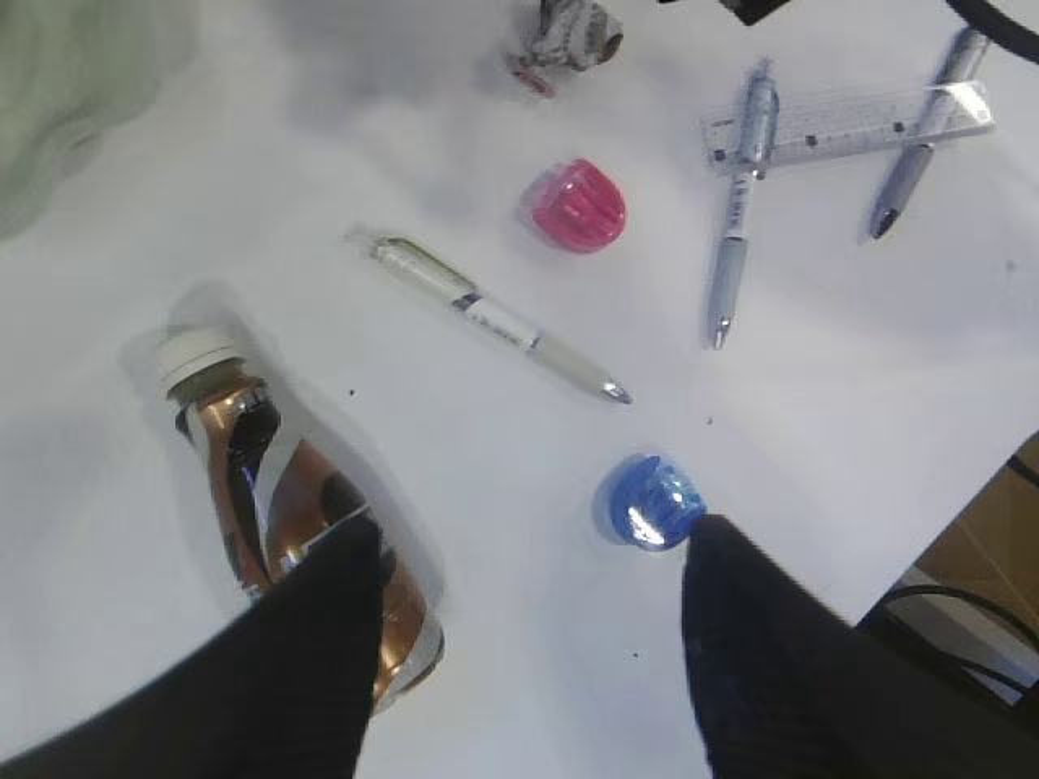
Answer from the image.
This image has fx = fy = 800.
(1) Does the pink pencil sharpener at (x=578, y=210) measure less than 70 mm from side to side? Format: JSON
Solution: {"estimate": true}
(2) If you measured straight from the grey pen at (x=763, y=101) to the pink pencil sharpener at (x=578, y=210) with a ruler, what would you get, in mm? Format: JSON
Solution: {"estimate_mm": 113}
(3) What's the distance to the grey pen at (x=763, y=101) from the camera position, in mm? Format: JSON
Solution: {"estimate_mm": 395}
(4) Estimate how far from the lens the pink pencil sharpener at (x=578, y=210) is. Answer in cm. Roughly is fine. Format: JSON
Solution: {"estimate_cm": 37}
